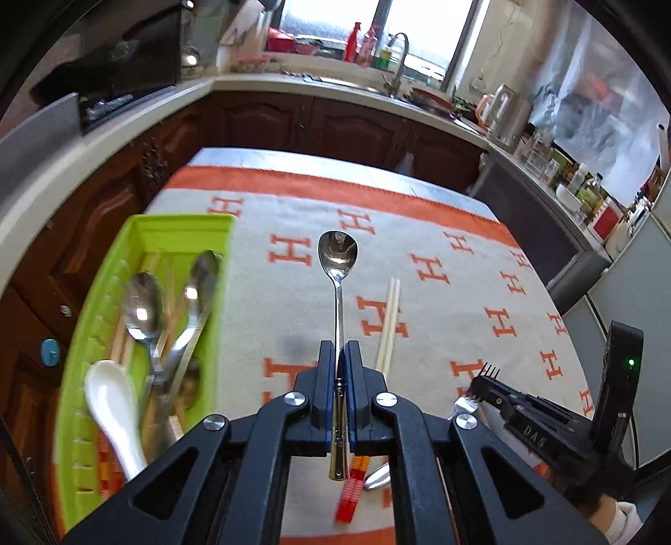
- Depth to the surface at (301,396), please.
- 8.0 centimeters
- How much distance separates the camera from the surface at (332,96)?
- 69.5 centimeters
- Which one is more in the foreground, the surface at (135,147) or the surface at (543,383)?
- the surface at (543,383)
- If I'm looking through this camera, how far away is the surface at (394,183)?
- 47.4 centimeters
- Next, the distance between the surface at (543,383) and the surface at (332,96).
- 92.9 centimeters
- Between the surface at (394,183) and the surface at (532,308), what's the distance?
- 34.5 centimeters
- camera to the surface at (532,308) distance pls
- 32.7 centimeters
- What's the 3D distance the surface at (135,147) to the surface at (301,396)?
- 54.1 centimeters
